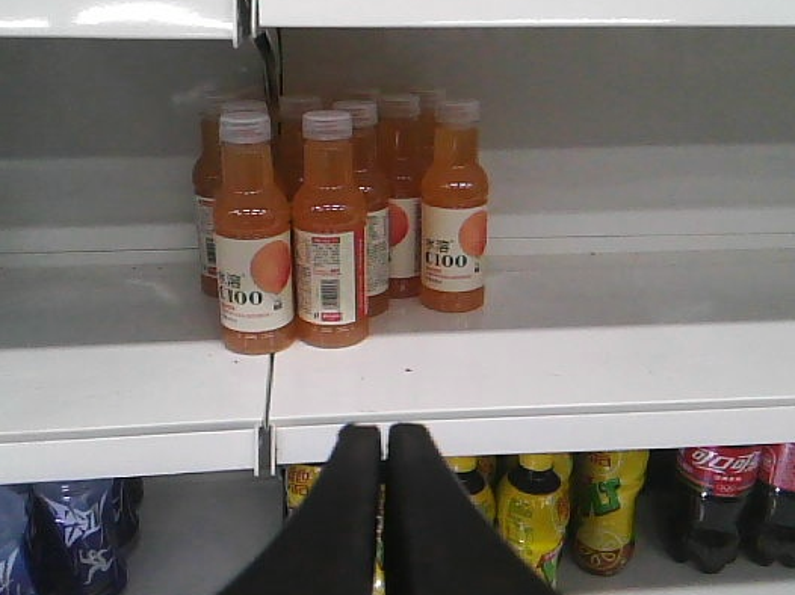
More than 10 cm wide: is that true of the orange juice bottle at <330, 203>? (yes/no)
No.

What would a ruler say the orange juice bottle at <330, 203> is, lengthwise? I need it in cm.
Roughly 19.8 cm.

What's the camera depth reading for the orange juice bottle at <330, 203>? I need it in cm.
Roughly 60.9 cm.

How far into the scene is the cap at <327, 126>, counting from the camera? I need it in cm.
Roughly 59.4 cm.

